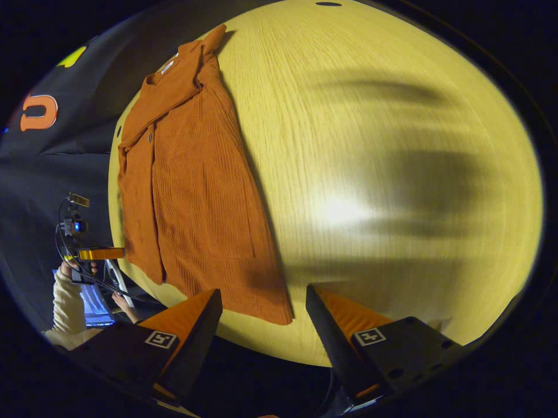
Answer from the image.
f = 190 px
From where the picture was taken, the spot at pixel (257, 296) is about 15.7 cm away.
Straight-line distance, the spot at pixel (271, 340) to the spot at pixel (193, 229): 17.6 cm.
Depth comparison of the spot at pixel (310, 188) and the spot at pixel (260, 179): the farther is the spot at pixel (260, 179).
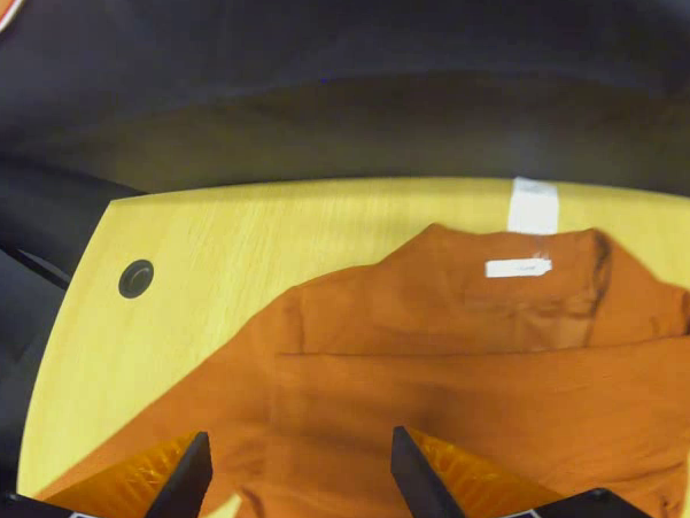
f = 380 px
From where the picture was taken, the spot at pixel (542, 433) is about 21.7 cm away.
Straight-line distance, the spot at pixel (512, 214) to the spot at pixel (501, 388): 19.8 cm.
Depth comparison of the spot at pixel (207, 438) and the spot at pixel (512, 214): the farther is the spot at pixel (512, 214).
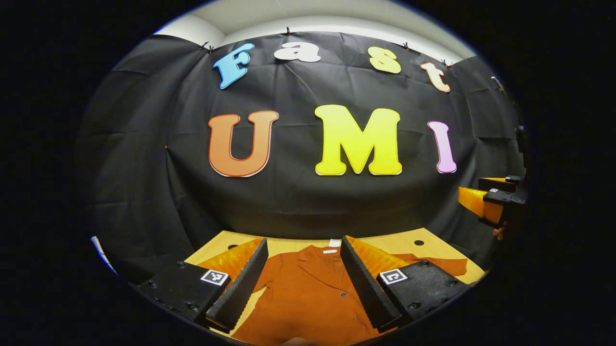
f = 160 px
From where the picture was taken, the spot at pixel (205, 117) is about 56.6 cm away.
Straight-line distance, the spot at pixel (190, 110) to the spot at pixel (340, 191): 83.4 cm.
